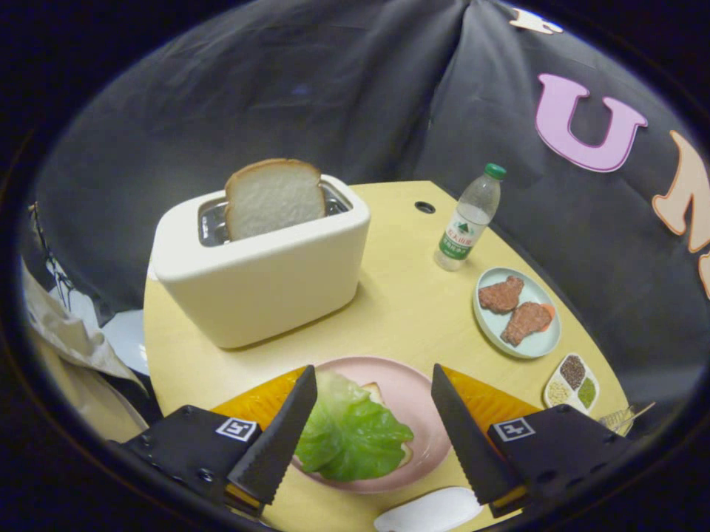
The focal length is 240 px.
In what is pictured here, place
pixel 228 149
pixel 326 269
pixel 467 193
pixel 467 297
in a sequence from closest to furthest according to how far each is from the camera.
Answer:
pixel 326 269
pixel 467 193
pixel 467 297
pixel 228 149

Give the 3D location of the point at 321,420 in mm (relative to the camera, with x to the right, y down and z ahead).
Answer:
(-41, 181, 199)

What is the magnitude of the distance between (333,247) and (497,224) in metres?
0.571

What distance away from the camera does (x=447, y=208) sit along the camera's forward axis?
0.600 meters

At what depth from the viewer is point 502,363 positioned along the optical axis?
0.293 m

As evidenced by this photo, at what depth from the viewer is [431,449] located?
18.9 centimetres

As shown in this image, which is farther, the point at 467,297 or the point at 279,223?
the point at 467,297

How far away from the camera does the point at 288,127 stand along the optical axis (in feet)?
1.810

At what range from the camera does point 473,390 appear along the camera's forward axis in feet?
0.312

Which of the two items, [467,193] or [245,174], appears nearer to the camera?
[245,174]

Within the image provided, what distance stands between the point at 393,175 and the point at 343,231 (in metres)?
0.681

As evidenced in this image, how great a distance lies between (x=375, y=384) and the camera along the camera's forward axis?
0.244 meters

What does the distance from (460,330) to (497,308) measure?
8.1 centimetres

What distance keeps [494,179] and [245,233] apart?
0.320 m

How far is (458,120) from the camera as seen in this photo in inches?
21.57

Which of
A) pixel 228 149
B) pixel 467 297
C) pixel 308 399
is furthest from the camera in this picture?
pixel 228 149

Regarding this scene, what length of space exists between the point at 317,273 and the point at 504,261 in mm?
441

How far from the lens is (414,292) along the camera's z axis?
0.375 metres

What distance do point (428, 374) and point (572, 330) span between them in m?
0.370

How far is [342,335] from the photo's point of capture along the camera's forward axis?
1.010 feet

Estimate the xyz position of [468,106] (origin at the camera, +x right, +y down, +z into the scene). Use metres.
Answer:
(0.306, -0.544, 0.494)

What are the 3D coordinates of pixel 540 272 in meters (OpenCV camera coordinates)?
(0.485, 0.014, 0.503)

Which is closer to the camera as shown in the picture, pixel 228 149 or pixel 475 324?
pixel 475 324
